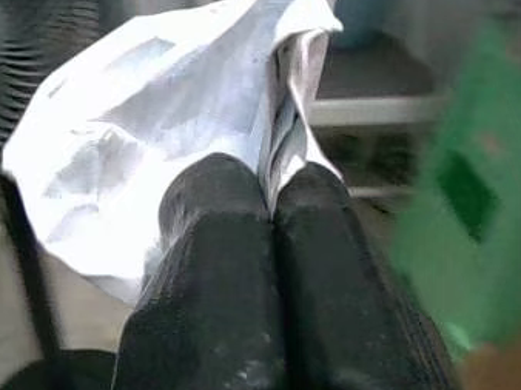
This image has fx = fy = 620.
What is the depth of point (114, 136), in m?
0.118
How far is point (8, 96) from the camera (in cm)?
51.5
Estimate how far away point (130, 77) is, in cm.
12.1
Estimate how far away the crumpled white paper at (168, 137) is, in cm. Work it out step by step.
Real size ≈ 6.7 cm
Edge pixels: (33, 228), (339, 23)
Size in the image = √((339 − 33)² + (228 − 23)²) = 368 px
Distance = focal length × real size ÷ size in the image = 620 × 6.7 ÷ 368 = 11.3 cm
